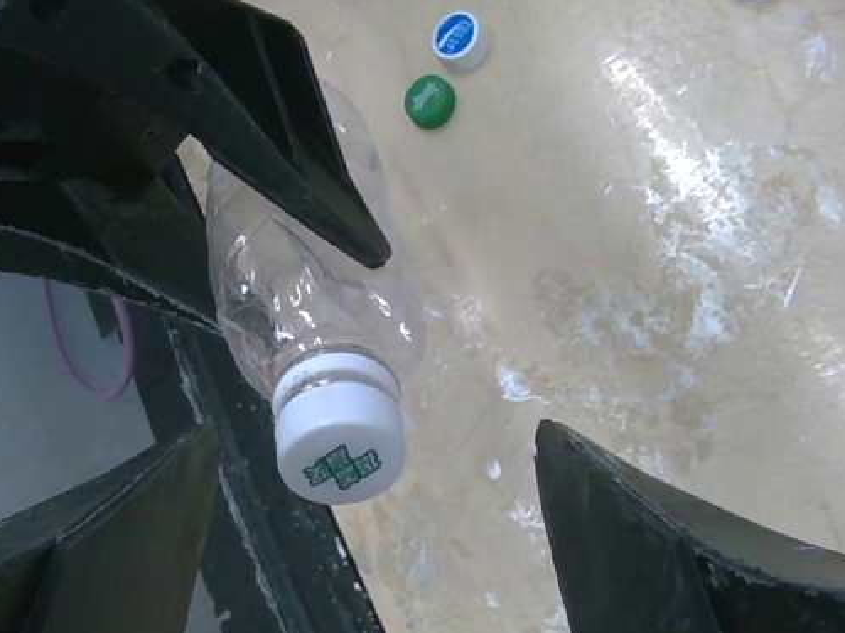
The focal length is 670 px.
<question>As the camera sees it, are both 'the gripper isn't right of the white bottle cap @ (x=461, y=39)' and 'the white bottle cap @ (x=461, y=39) isn't left of the gripper' true?</question>
<answer>yes</answer>
<question>In the camera image, with column numbers increasing leftward, does the white bottle cap @ (x=461, y=39) have a smaller or larger column number than the gripper?</question>
<answer>smaller</answer>
